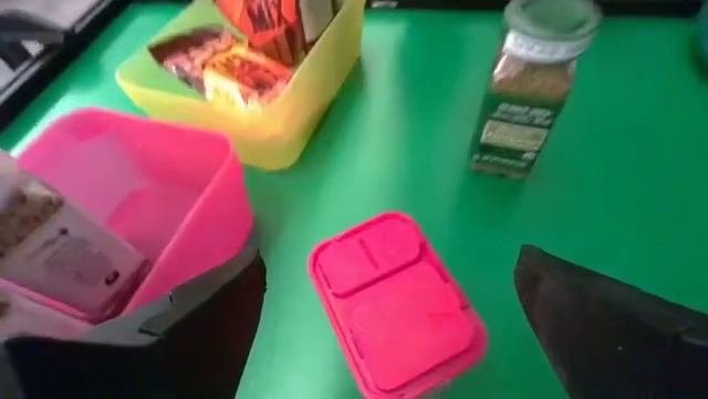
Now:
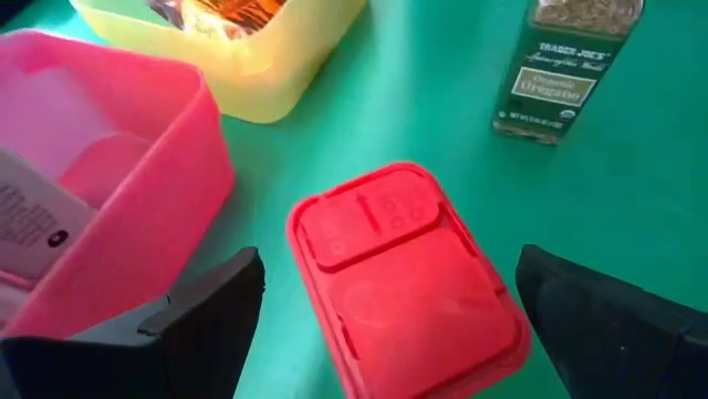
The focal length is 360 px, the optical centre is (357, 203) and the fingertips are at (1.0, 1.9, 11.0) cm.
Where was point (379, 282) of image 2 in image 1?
[377, 304]
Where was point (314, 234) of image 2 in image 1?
[329, 270]
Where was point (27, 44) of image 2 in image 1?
[87, 118]
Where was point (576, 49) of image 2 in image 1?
[529, 107]
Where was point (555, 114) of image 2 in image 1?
[519, 156]
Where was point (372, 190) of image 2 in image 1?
[370, 234]
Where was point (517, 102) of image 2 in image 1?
[486, 148]
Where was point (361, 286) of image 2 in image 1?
[364, 308]
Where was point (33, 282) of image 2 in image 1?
[91, 314]
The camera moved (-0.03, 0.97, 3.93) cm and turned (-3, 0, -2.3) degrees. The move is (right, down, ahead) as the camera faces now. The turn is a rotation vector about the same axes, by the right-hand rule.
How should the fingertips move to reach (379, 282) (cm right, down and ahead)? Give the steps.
Match in image 1: (377, 304)
Lens distortion: small
Corrected for the turn = (377, 304) rotated by (3, 0, 2.3) degrees = (373, 285)
Shift in x = 373 - 379 = -6 px, too small to triangulate
Depth by eye ~ 9.1 cm
Right of the camera = (x - centre x) * depth / focal length = (379 - 357) * 9.1 / 360 = 0.6 cm
Down from the camera = (y - centre y) * depth / focal length = (282 - 203) * 9.1 / 360 = 2.0 cm
From the fingertips = (right, down, depth) - fingertips = (0.6, 2.0, 9.1) - (1.0, 1.9, 11.0) = (-0.4, 0.1, -1.9) cm
Would the fingertips close on that exact spot? yes
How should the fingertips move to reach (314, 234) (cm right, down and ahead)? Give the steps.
Match in image 1: (329, 270)
Lens distortion: small
Corrected for the turn = (329, 270) rotated by (3, 0, 2.3) degrees = (327, 250)
Shift in y = 250 - 234 = 16 px
Pixels from centre = 250 - 203 = 47 px
Depth = (focal length * move down - pixels from centre * move ahead) / shift = (360 * 0.97 - 47 * 3.93) / 16 = (349.2 - 184.71) / 16 = 164.49 / 16 = 10.3 cm
Right of the camera = (x - centre x) * depth / focal length = (314 - 357) * 10.3 / 360 = -1.2 cm
Down from the camera = (y - centre y) * depth / focal length = (234 - 203) * 10.3 / 360 = 0.9 cm
From the fingertips = (right, down, depth) - fingertips = (-1.2, 0.9, 10.3) - (1.0, 1.9, 11.0) = (-2.2, -1.0, -0.7) cm
Would the fingertips close on that exact spot? maybe
